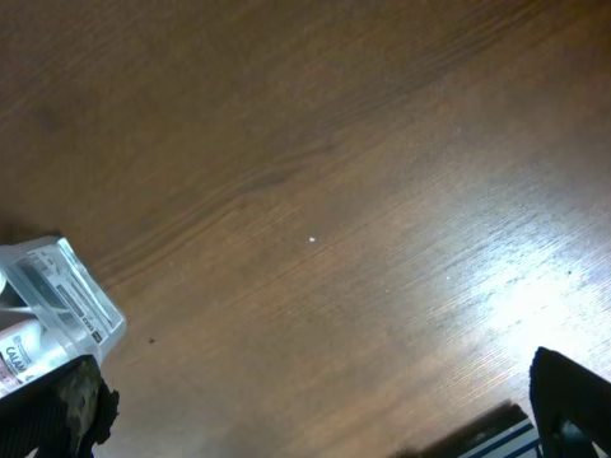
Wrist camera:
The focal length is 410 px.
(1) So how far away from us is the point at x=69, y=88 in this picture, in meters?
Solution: about 0.349 m
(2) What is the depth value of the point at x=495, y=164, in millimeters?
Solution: about 373 mm
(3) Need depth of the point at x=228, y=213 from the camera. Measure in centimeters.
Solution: about 37.4 cm
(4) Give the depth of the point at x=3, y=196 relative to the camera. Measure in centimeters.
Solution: about 36.5 cm
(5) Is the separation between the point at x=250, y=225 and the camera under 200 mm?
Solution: no
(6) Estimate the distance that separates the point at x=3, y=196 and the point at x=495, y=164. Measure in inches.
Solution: about 17.5 in
